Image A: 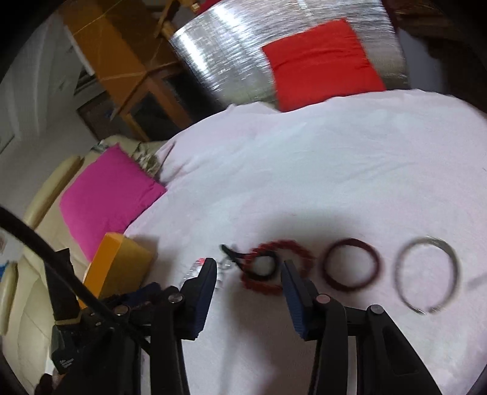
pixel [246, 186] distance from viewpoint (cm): 30
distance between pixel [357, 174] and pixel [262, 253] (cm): 15
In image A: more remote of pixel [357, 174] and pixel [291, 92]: pixel [291, 92]
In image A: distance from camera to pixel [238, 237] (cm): 23
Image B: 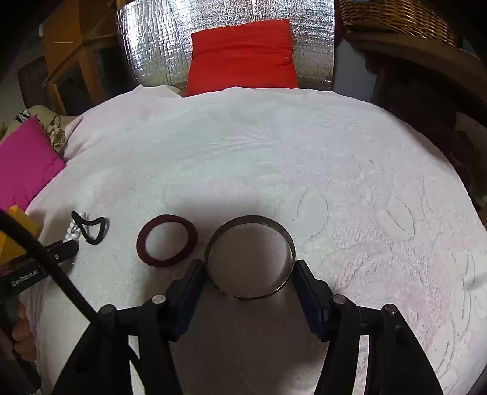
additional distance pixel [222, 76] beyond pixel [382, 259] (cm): 40
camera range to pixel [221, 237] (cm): 14
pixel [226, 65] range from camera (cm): 50
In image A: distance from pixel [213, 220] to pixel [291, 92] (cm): 56
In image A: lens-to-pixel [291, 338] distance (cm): 12
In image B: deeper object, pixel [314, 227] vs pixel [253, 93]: pixel [253, 93]
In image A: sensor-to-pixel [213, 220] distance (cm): 28
